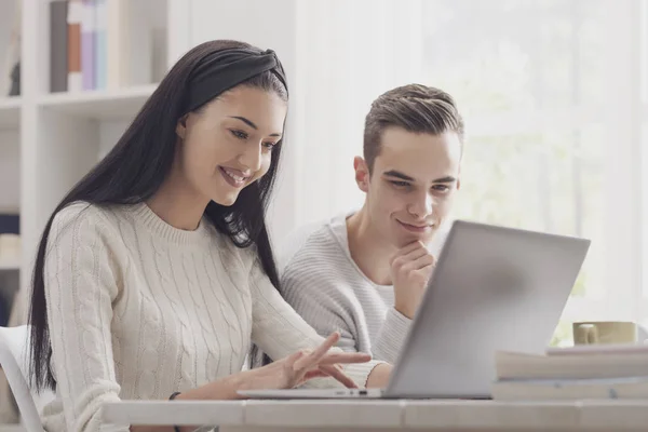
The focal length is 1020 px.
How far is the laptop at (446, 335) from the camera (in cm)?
100.3
